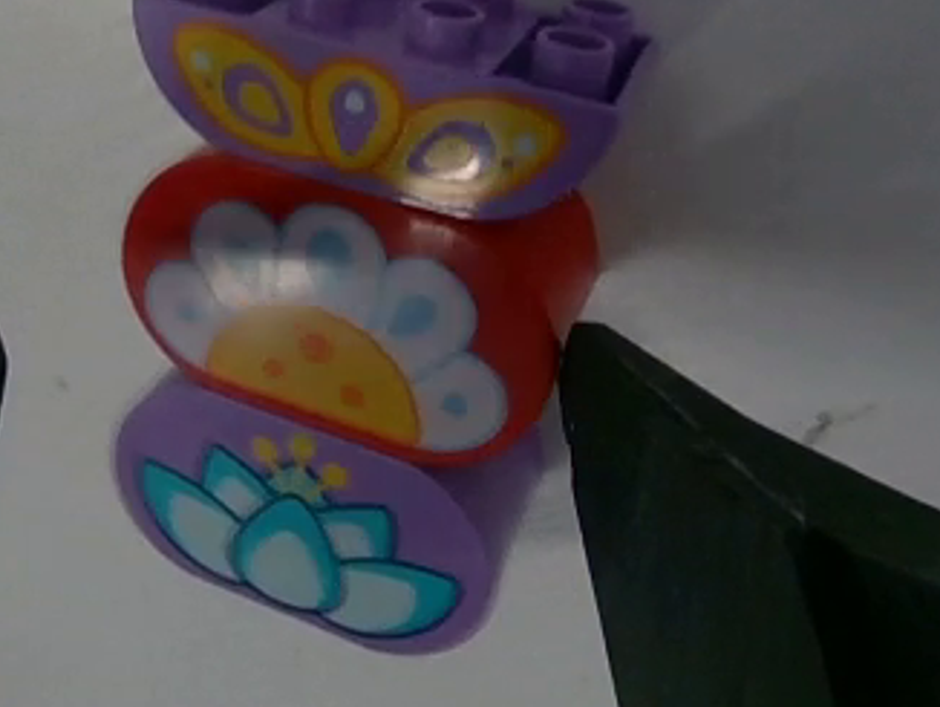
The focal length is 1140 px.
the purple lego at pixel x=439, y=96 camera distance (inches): 5
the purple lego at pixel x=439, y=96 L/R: right
